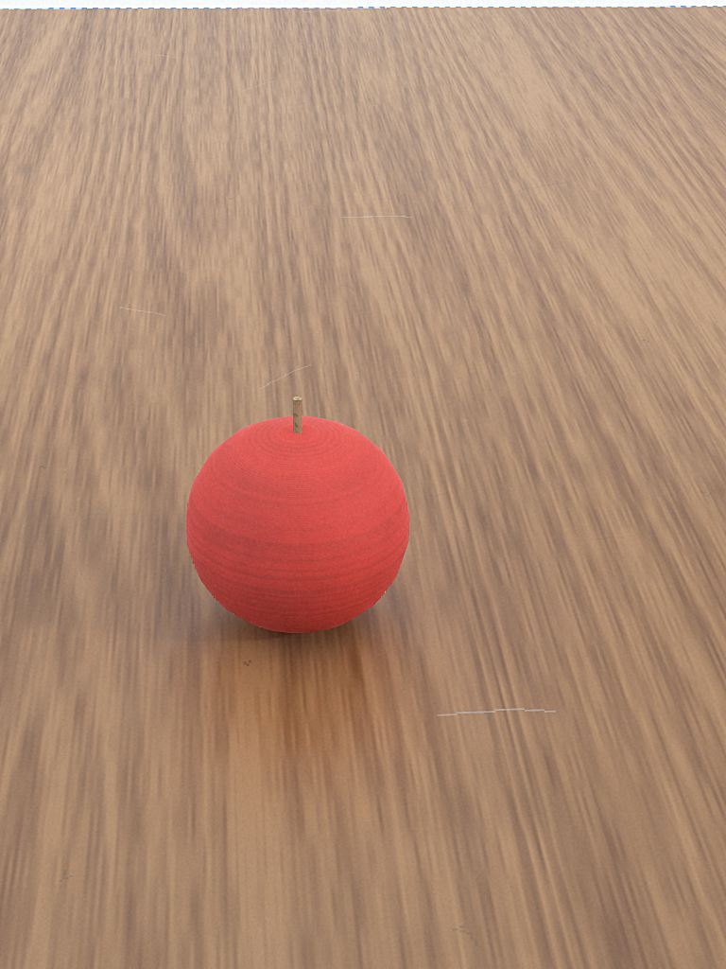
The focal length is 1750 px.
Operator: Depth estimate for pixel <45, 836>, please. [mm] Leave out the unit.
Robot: 418
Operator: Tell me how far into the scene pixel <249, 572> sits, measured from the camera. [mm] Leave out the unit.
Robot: 467
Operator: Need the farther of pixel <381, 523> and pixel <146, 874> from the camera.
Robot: pixel <381, 523>
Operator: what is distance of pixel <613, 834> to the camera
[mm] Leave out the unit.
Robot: 422
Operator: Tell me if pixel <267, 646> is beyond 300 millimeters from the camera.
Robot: Yep.
